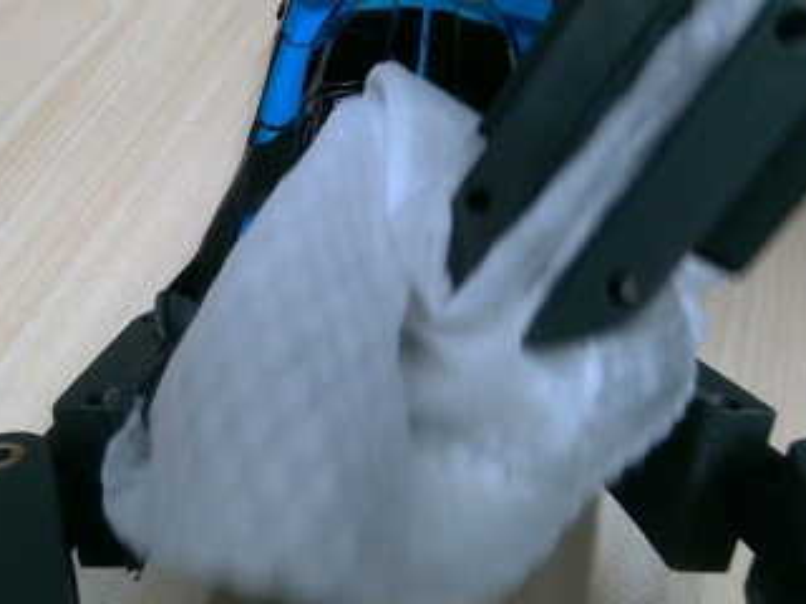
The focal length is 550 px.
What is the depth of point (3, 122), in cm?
14.2
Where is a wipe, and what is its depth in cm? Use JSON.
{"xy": [366, 459], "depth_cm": 5.4}
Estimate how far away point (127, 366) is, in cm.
7.2
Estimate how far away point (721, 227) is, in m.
0.053
